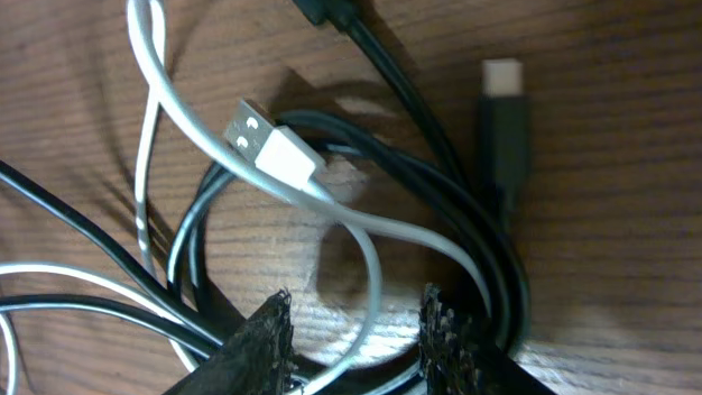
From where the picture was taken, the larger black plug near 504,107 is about 0.08 m away.
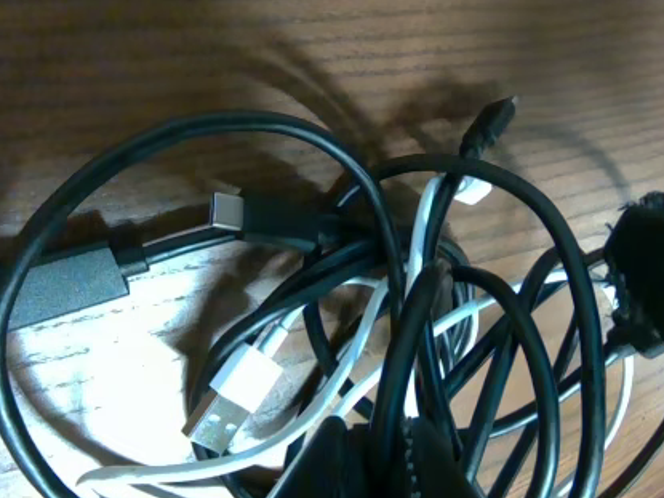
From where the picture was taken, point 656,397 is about 0.26 m away.
